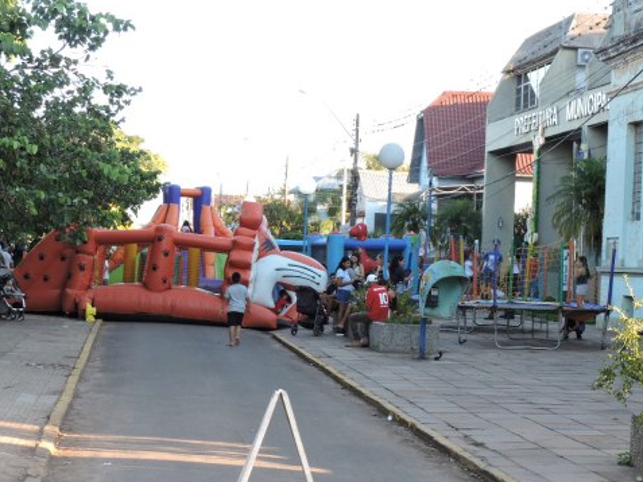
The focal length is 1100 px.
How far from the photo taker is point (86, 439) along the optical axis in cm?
1002

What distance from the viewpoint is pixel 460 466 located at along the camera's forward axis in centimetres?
943

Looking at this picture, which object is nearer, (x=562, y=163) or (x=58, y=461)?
(x=58, y=461)

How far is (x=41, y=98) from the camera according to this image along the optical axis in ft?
52.0

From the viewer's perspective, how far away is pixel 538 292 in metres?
24.5

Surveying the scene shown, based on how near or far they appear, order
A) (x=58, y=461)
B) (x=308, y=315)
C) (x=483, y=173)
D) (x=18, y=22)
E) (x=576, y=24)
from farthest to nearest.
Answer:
(x=483, y=173) > (x=576, y=24) > (x=308, y=315) > (x=18, y=22) > (x=58, y=461)

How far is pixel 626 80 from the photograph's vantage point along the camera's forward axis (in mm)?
27179

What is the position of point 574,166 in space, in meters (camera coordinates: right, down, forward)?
(7.15, -2.11, 31.10)

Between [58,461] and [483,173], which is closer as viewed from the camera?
[58,461]

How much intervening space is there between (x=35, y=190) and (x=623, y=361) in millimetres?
10122

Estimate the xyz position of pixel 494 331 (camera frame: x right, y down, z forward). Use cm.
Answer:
(367, 193, 2338)

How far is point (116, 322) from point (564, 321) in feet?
33.2

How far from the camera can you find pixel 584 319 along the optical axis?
70.8 ft

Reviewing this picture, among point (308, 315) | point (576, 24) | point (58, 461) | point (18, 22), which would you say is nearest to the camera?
point (58, 461)

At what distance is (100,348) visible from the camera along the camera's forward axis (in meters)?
19.1

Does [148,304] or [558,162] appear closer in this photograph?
[148,304]

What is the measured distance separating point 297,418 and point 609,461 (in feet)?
11.6

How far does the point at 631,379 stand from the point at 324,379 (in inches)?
294

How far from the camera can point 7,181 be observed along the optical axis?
52.9 ft

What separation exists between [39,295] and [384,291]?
392 inches

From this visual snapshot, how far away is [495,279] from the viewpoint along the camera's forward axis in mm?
20156

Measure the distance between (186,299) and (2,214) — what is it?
8407 mm

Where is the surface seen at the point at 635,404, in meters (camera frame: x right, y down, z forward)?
(3.85, 2.01, 13.45)
